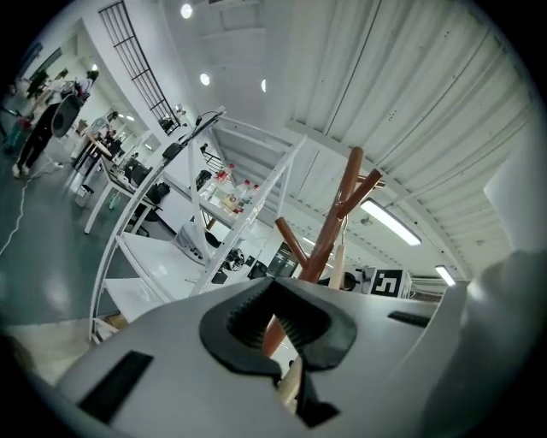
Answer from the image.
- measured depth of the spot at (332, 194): 231.8 centimeters
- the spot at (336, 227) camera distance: 20.7 centimeters
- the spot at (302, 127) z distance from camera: 137.4 centimeters
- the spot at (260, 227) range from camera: 252.9 centimeters
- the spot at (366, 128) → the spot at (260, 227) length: 224.2 centimeters
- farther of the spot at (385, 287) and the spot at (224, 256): The spot at (224, 256)
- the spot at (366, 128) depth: 101.7 centimeters
